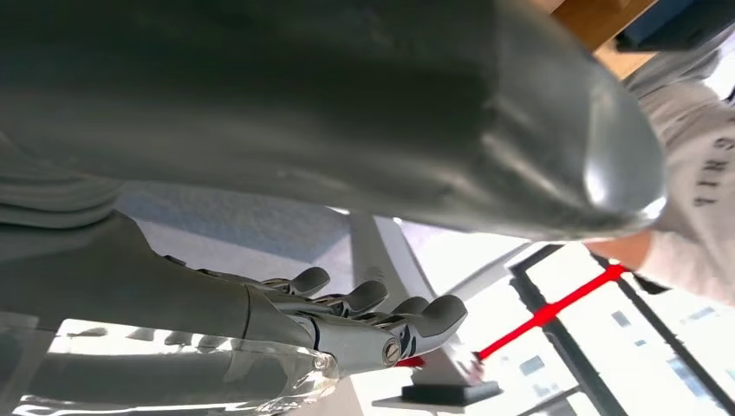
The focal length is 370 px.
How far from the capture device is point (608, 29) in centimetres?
29.4

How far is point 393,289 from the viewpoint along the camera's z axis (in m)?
1.313

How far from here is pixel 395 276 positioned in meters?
1.324
